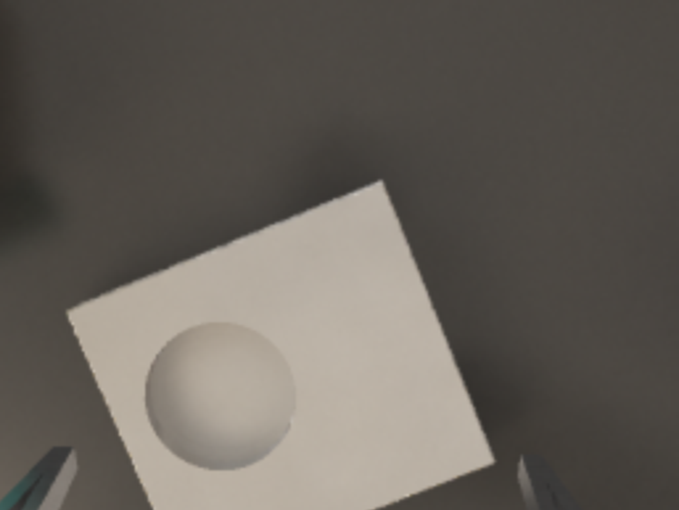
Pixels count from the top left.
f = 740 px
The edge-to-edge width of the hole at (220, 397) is 4 cm.
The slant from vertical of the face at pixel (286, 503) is 90°.
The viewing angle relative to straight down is 6°.
